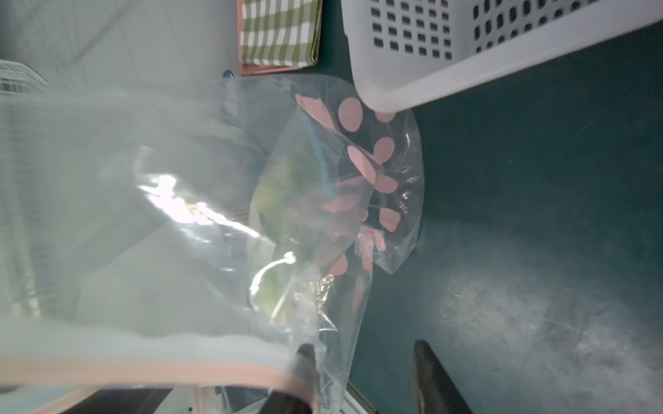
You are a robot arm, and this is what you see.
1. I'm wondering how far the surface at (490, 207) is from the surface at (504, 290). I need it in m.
around 0.070 m
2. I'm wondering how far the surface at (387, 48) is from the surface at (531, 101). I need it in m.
around 0.120 m
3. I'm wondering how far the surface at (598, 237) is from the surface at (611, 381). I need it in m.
around 0.096 m
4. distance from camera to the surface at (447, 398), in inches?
around 2.6 in
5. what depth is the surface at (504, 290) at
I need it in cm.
around 22.4 cm
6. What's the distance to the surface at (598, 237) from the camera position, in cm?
around 16.9 cm
